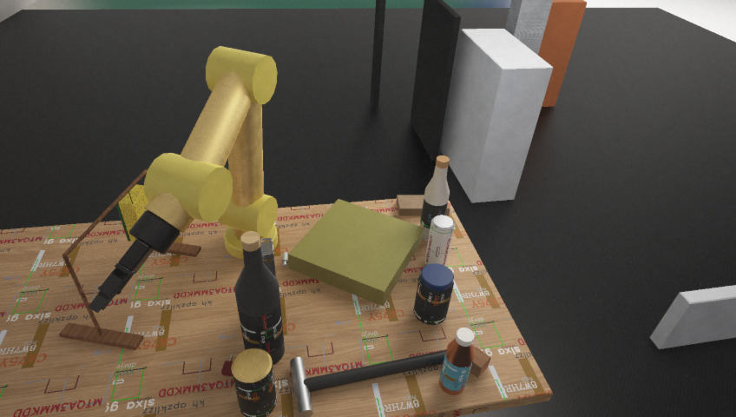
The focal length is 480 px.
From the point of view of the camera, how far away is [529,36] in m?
2.66

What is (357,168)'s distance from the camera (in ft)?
8.90

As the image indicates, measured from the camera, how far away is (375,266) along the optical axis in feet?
3.58

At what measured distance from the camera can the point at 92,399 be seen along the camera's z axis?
85.9 centimetres

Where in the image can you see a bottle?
(259, 301)

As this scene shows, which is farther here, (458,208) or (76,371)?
(458,208)

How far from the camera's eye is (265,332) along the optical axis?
86.4cm

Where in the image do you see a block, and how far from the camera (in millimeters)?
(479,362), 920 millimeters

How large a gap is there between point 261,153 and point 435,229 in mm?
422

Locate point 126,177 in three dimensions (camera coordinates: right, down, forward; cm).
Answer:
(-127.4, -16.2, 253.4)

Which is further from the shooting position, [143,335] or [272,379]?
[143,335]

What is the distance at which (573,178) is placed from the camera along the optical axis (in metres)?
2.75

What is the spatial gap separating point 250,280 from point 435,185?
0.53 meters

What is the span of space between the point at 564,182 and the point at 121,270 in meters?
2.49

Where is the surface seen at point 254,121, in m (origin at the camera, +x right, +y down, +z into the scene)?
(-0.235, -0.181, 0.998)

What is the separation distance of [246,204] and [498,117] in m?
1.48

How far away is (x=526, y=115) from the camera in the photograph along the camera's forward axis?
7.331 feet

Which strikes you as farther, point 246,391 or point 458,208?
point 458,208

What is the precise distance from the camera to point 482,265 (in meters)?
1.18

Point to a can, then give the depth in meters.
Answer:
[439,240], 1.096 meters
